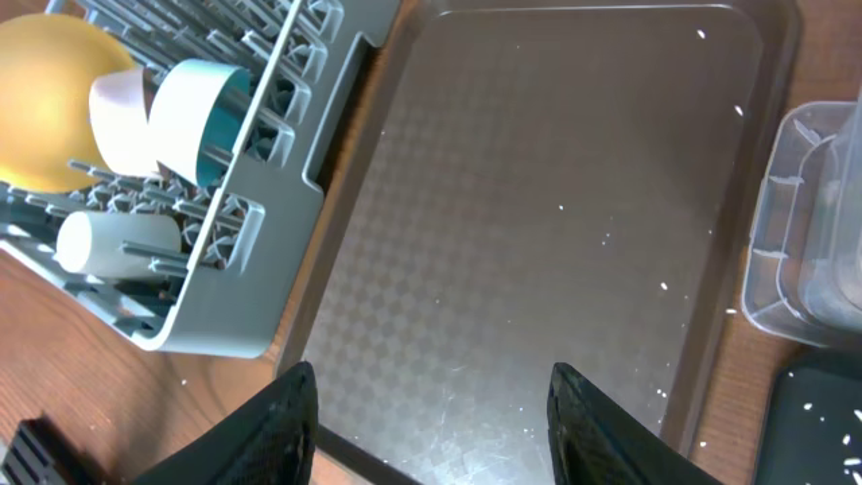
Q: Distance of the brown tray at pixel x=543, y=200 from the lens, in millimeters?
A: 316mm
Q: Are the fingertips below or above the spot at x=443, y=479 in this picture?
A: Above
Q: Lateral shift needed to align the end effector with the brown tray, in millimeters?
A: Right 83mm
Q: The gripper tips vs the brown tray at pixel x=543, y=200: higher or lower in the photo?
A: Lower
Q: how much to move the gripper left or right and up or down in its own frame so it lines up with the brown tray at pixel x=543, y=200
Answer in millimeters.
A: Right 83mm, then down 33mm
